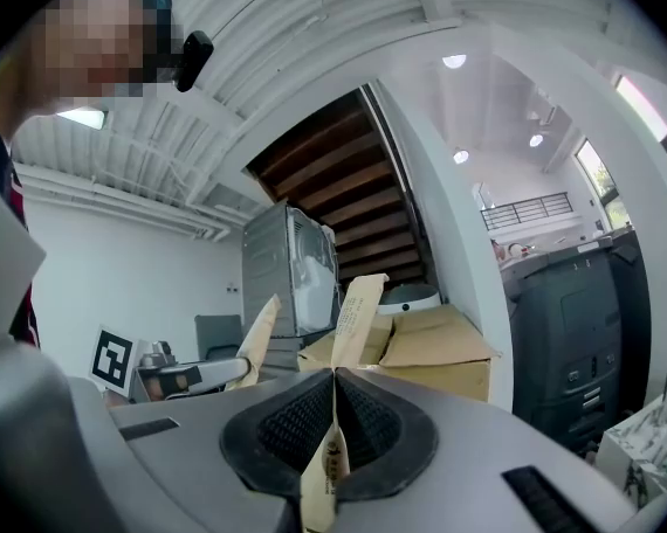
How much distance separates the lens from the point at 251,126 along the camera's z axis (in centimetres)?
109.5

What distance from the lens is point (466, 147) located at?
3839mm

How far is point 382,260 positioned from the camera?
2219mm

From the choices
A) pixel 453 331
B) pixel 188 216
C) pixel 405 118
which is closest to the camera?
pixel 453 331

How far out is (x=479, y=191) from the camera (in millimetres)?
4470

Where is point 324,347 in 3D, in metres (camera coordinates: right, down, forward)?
(-0.036, 0.313, 0.639)

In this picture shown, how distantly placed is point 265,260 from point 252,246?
0.191m

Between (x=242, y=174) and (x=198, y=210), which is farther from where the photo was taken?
(x=198, y=210)

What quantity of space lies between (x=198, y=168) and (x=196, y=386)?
6.994 ft

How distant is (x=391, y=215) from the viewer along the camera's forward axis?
5.925ft

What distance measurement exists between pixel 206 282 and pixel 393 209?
2500mm

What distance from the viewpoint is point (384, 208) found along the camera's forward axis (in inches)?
67.87

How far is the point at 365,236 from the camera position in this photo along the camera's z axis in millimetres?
1950

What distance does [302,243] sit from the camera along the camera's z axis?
109.8 cm

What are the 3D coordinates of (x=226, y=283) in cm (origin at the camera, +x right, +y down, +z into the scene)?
(-155.7, 23.0, 235.8)

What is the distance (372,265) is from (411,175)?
1171 millimetres

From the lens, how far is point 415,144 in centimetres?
76.2

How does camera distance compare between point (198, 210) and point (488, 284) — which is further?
point (198, 210)

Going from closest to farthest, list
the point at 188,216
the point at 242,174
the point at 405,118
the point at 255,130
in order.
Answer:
1. the point at 405,118
2. the point at 255,130
3. the point at 242,174
4. the point at 188,216

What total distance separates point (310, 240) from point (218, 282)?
1.863 metres

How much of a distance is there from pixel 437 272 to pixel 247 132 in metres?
2.339

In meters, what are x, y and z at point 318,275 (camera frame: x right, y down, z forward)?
(-0.091, 0.054, 1.089)

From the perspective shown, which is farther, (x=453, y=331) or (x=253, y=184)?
(x=253, y=184)
